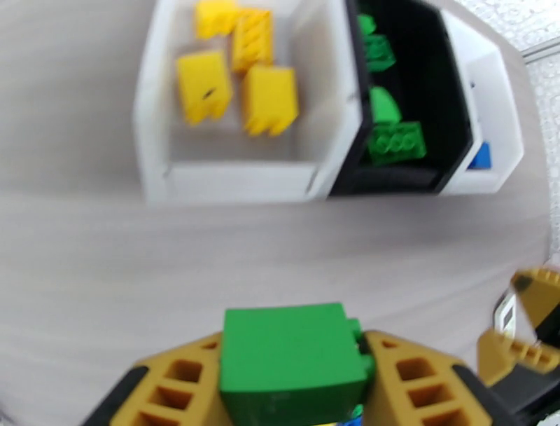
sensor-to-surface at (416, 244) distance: 27.3 centimetres
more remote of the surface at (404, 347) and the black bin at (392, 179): the black bin at (392, 179)
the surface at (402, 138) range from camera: 24.4 centimetres
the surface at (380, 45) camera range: 24.3 centimetres
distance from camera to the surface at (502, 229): 34.4 centimetres
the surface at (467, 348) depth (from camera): 31.0 centimetres
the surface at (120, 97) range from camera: 18.3 centimetres
